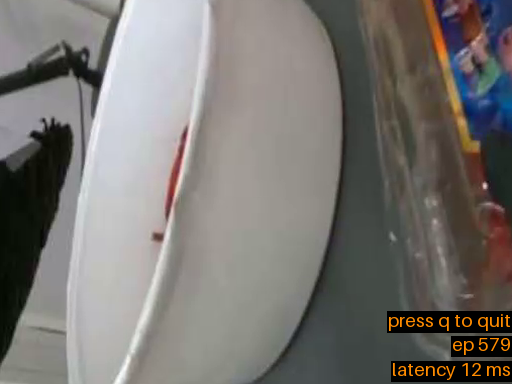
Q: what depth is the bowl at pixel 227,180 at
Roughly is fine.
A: Approx. 20 centimetres.
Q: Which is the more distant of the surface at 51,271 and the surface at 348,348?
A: The surface at 51,271.
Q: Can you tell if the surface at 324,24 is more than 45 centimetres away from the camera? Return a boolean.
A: False
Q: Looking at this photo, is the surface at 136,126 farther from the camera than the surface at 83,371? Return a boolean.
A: True
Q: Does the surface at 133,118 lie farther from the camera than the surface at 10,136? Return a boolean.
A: False
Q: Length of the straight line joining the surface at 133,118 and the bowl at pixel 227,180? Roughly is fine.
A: Approx. 21 centimetres.
